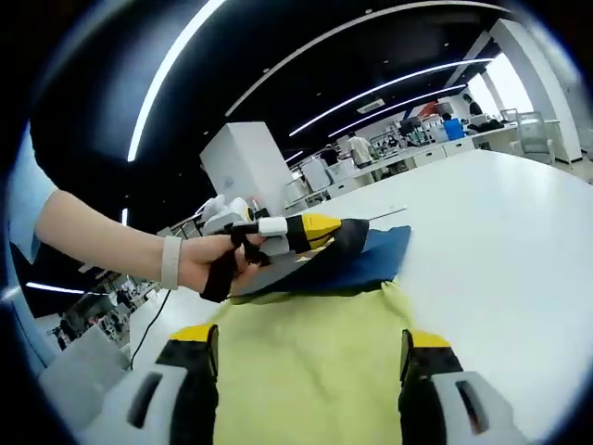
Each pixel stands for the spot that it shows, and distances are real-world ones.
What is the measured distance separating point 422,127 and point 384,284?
5981mm

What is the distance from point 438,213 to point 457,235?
97 millimetres

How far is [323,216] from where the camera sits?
22.8 cm

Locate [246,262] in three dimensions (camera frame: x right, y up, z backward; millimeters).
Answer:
(-70, -30, -223)

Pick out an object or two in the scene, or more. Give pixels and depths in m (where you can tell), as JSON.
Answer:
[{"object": "garment", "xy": [306, 371], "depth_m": 0.137}, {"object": "table", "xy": [500, 250]}]

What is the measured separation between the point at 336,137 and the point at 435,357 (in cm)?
691.9

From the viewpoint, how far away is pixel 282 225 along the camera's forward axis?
8.48 inches

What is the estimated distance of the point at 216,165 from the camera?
298.8 centimetres

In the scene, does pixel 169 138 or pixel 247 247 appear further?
pixel 169 138

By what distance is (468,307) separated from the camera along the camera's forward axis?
111mm

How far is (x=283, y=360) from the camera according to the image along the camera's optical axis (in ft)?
0.53

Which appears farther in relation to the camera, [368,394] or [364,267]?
[364,267]

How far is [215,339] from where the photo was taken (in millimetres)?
92

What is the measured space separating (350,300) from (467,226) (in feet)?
0.64

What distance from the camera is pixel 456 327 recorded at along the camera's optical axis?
0.10 meters

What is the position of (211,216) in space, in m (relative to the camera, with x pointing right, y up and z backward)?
(-0.131, 0.029, -0.247)

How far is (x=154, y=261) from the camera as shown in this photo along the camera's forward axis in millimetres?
179

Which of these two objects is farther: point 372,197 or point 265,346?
point 372,197
